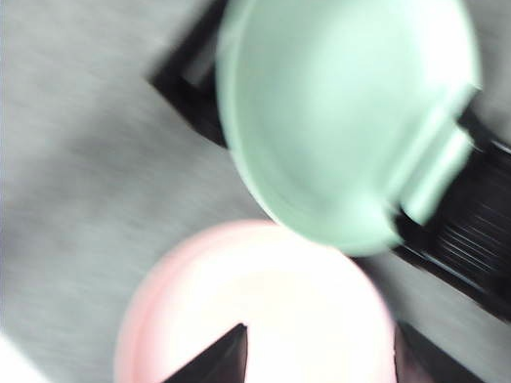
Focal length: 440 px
Lining up with the green plate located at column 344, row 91 — what's the left/right and up/down move for the gripper, in inches?
=> Right: 0.7 in, then up: 2.0 in.
For this image, determine the depth of the green plate. I need it in inches.
=> About 12.7 in.
